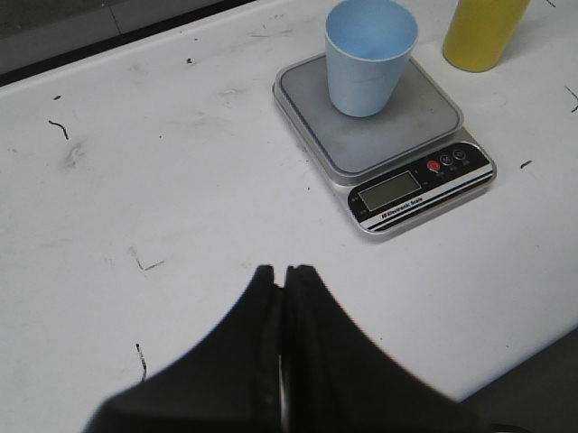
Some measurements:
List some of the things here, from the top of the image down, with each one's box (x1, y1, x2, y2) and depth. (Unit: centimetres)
1. light blue cup: [325, 0, 418, 117]; 39.2 cm
2. yellow cup: [443, 0, 530, 72]; 45.6 cm
3. silver electronic scale: [274, 55, 497, 239]; 40.9 cm

